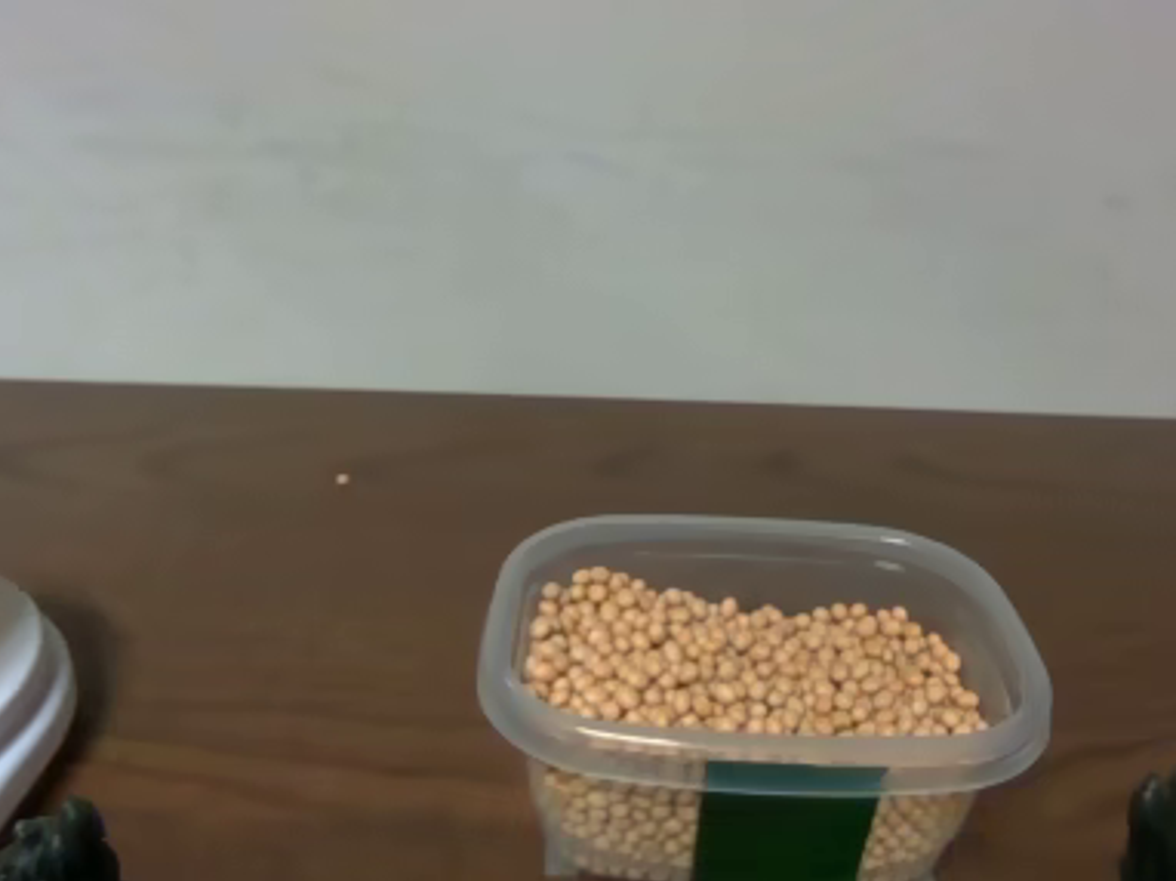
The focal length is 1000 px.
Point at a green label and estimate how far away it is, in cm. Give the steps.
Location: (777, 857)
Opposite edges: (701, 820), (862, 843)
Apparent size = √((862 - 701)² + (843 - 820)²) = 163 px
Physical size ≈ 4.5 cm
Distance from the camera = focal length × physical size / apparent size = 1000 × 4.5 / 163 = 27.6 cm
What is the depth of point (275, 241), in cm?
57.4
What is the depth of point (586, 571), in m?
0.34
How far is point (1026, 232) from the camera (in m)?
0.57
